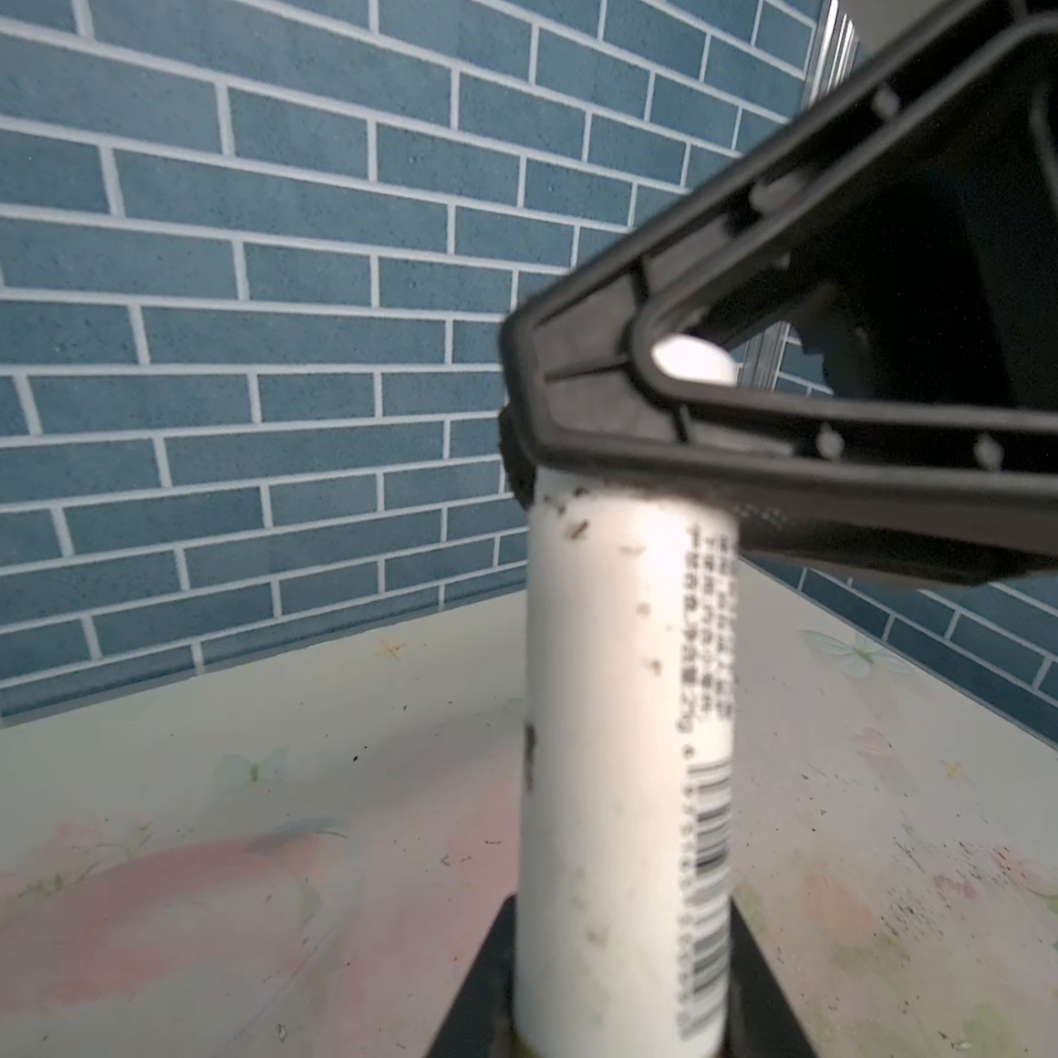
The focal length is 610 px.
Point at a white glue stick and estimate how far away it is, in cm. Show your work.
Pixel: (631, 581)
Endpoints: (525, 762), (730, 769)
Size in pixels = sqrt((730 - 525)**2 + (769 - 762)**2) = 205 px
Real size ~ 2.3 cm
Depth = focal length * real size / size in pixels = 610 * 2.3 / 205 = 6.8 cm
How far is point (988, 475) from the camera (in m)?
0.061
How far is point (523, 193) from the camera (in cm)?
51.9
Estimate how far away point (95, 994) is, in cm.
29.3
